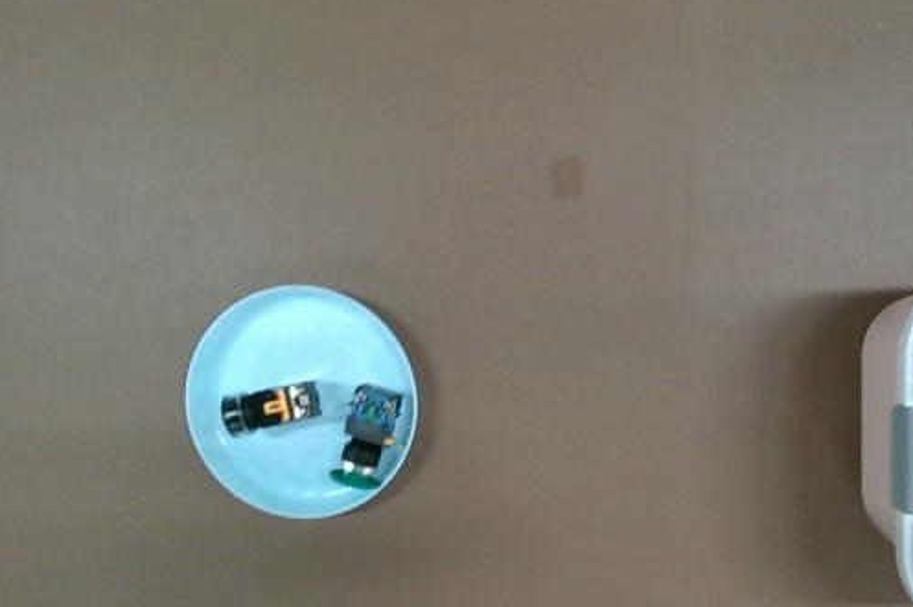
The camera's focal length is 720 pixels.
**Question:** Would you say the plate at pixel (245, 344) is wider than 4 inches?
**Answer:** yes

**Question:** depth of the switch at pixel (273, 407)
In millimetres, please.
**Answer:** Somewhere near 555 millimetres.

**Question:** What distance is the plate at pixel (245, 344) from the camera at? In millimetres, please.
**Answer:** The camera is 574 millimetres from the plate at pixel (245, 344).

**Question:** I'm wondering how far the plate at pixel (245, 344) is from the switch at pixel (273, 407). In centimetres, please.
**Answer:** The distance is about 6.1 centimetres.

